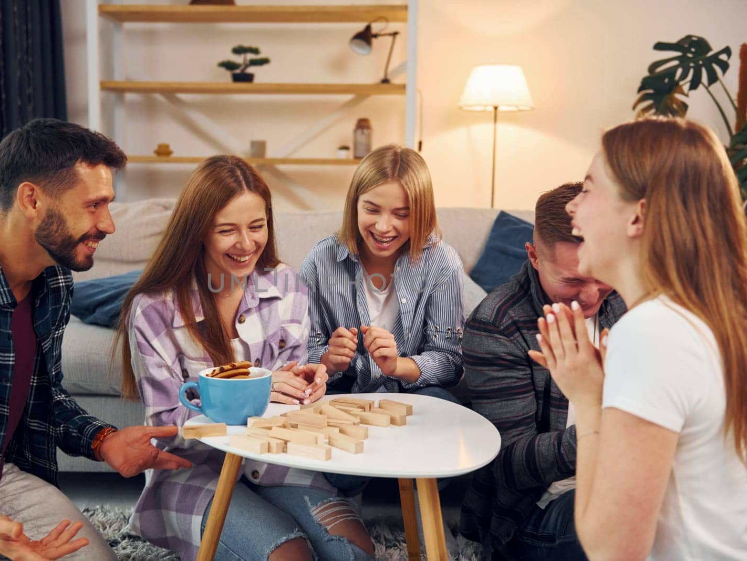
Looking at the picture, what's the actual width of the woman with long blonde hair @ (385, 288)? Use metres.
approx. 0.35 meters
Does the floor lamp fit in 0.5 meters of space side to side? Return a boolean.
true
The sofa cushion @ (502, 252) or the floor lamp, farther from camera?
the floor lamp
What does the blue ceramic mug measure lengthwise? Use metres.
approx. 0.15 meters
